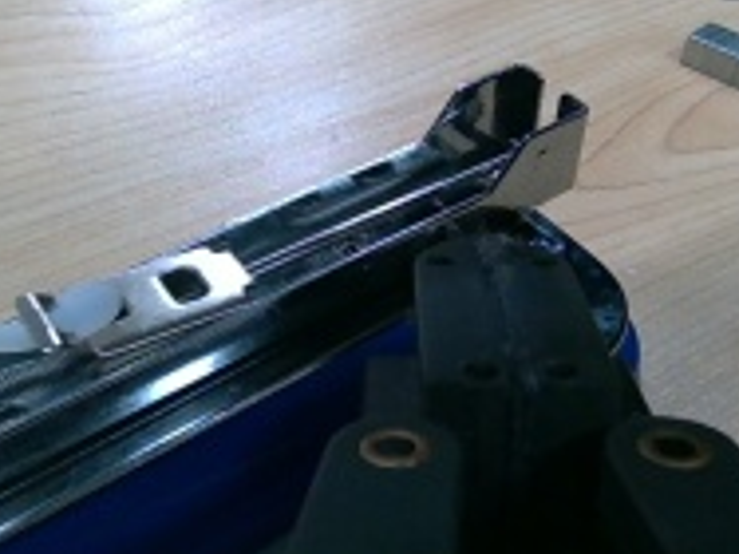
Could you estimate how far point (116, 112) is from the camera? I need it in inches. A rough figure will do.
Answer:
7 in.
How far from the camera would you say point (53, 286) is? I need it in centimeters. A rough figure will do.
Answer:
15 cm.
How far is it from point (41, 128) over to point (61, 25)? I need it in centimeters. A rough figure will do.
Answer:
5 cm.
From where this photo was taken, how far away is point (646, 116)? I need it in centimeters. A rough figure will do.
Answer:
20 cm.
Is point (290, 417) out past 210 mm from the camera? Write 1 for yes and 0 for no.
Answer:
0
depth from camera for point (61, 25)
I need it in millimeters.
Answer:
216 mm.
